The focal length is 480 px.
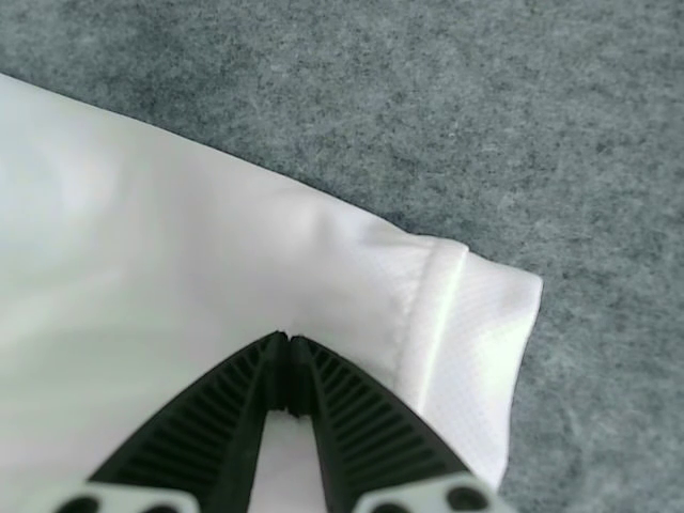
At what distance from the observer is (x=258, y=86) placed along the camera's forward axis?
164 millimetres

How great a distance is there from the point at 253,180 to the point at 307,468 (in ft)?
0.258

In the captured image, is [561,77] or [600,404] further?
[561,77]

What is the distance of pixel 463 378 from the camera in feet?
0.387

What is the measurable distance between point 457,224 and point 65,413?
0.123 meters

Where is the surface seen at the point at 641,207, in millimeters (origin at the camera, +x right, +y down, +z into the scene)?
(92, -13, 147)

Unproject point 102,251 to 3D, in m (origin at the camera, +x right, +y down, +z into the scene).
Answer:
(-0.067, 0.000, 0.140)

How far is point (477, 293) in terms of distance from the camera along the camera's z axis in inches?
4.86

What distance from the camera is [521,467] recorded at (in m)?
0.133

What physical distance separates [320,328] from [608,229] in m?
0.091

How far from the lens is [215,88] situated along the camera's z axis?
0.539 ft

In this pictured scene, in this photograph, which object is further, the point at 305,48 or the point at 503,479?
the point at 305,48

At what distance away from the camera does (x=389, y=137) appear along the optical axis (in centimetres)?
15.7

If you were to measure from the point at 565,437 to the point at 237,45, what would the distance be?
0.524ft

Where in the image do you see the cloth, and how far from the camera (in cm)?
(161,246), 13.9 cm

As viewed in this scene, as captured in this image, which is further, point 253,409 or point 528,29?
point 528,29

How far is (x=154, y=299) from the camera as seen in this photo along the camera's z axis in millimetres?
137

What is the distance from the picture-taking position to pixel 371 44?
0.165 metres
